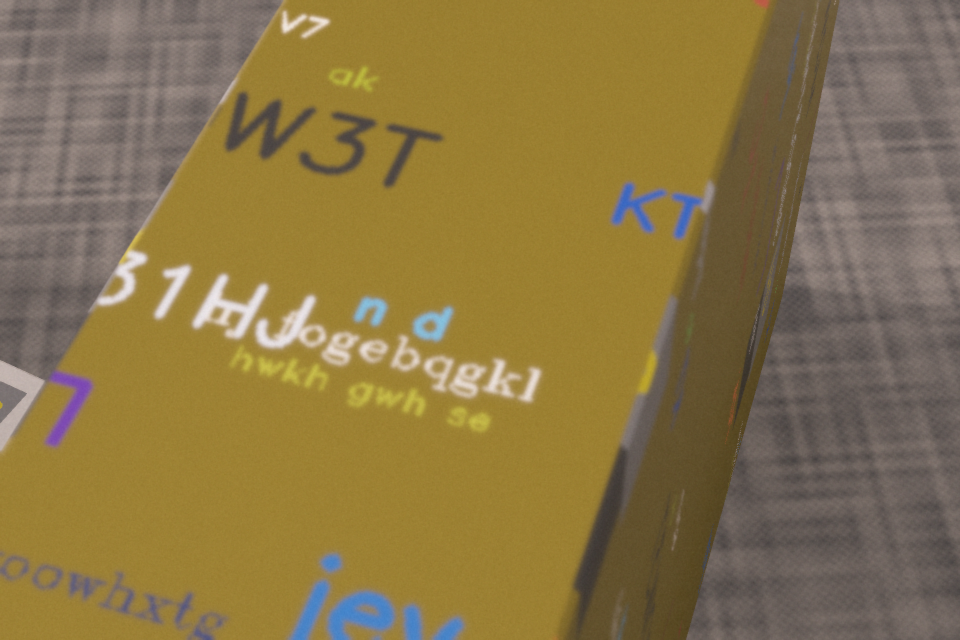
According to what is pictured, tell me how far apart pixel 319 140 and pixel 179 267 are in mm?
24

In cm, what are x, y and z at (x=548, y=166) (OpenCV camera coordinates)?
(0.8, -1.7, 19.8)

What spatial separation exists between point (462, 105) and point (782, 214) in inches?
6.29

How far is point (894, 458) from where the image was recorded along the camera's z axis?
0.411 m

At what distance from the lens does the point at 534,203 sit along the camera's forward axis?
194 mm

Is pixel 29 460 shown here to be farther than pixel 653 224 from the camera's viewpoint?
No

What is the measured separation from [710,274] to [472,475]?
61mm

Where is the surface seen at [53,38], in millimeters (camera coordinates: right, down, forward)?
(-126, -83, 513)

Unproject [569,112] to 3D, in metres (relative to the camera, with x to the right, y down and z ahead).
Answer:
(0.010, -0.024, 0.204)

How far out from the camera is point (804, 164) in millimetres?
393

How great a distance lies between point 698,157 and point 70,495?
8.0cm

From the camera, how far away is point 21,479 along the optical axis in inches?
6.68

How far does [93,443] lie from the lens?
0.566ft

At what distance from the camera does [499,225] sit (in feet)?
0.631

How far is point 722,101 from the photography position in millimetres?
206

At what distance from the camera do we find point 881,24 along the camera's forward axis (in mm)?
516

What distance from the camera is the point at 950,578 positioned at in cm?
39.0

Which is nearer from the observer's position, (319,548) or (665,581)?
(319,548)

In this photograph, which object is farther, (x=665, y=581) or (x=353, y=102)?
(x=665, y=581)

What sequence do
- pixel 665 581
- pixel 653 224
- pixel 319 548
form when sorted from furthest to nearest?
pixel 665 581 → pixel 653 224 → pixel 319 548

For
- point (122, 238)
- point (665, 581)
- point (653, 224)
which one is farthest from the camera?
point (122, 238)

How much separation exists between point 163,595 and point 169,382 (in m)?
0.025

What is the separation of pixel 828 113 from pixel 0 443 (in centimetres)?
24.6
